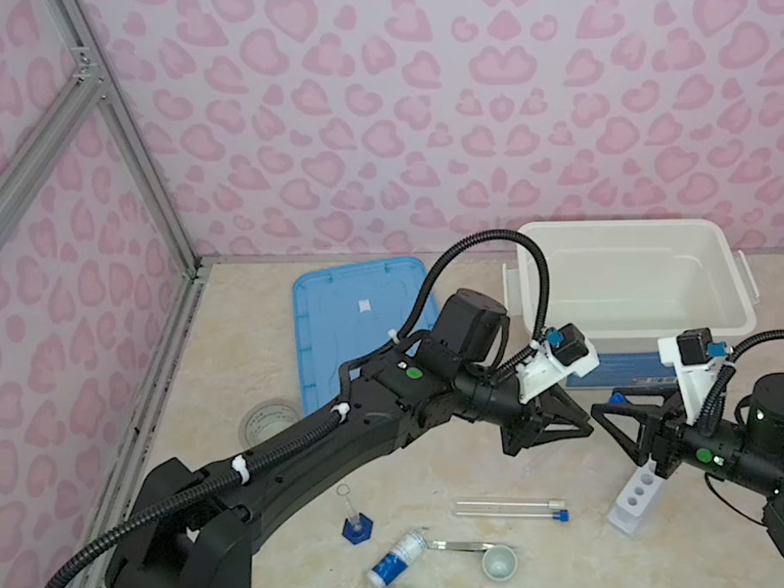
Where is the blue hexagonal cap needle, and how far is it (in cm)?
(356, 528), 89.4 cm
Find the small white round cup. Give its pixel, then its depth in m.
(499, 563), 0.856 m
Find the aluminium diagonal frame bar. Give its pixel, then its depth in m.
(82, 94), 0.891 m
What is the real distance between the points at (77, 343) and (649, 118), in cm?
93.9
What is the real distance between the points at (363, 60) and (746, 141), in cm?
63.7
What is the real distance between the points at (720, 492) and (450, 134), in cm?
68.6
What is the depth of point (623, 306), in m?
1.165
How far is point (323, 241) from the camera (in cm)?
124.2
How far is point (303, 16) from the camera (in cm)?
92.2
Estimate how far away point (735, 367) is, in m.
0.633
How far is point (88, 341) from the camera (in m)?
0.967
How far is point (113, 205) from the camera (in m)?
1.027
